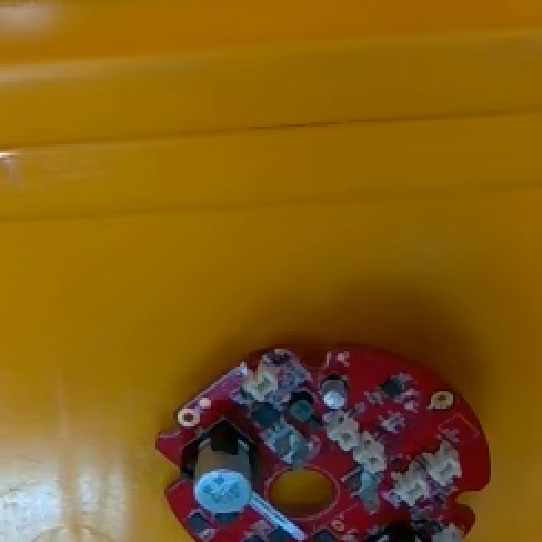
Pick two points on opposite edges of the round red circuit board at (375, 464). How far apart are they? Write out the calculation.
Real size ≈ 8.6 cm
Endpoints: (180, 475), (486, 458)
Apparent size = √((486 - 180)² + (475 - 458)²) = 306 px
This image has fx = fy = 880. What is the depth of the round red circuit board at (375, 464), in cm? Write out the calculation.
Distance from the camera = focal length · real size / apparent size = 880 · 8.6 / 306 = 24.7 cm
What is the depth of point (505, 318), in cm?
24.6
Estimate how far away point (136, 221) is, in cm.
23.1
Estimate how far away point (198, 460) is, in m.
0.239
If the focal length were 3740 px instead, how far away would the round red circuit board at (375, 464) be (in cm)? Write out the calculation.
Distance from the camera = focal length · real size / apparent size = 3740 · 8.6 / 306 = 105.1 cm
